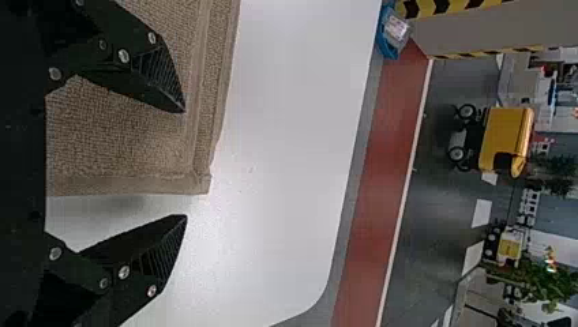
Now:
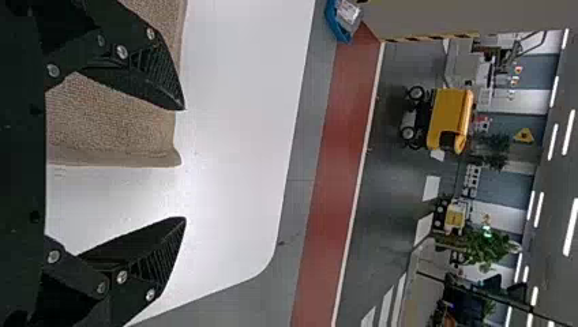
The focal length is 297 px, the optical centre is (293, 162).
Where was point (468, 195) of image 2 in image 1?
[524, 223]
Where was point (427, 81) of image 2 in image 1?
[478, 98]
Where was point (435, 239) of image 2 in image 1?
[486, 269]
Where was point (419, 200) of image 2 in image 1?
[467, 227]
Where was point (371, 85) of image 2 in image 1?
[418, 103]
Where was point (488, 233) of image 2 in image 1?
[552, 268]
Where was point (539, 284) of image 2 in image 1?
out of view
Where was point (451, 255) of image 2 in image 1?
[505, 289]
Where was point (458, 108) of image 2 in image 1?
[516, 127]
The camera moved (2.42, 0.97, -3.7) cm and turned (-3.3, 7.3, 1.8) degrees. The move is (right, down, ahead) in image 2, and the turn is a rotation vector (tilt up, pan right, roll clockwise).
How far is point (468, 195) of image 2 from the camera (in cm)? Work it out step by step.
Match in image 1: (524, 223)
Lens distortion: small
With the camera's turn undone = (524, 223) rotated by (3.3, -7.3, -1.8) degrees = (468, 195)
Shift in x = 468 − 468 = 0 px, too small to triangulate
Depth by eye ≈ 1327.7 cm
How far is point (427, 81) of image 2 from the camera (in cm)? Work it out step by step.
Match in image 1: (478, 98)
Lens distortion: small
With the camera's turn undone = (478, 98) rotated by (3.3, -7.3, -1.8) degrees = (429, 80)
Shift in x = 429 − 427 = 2 px, too small to triangulate
Depth by eye ≈ 473.7 cm
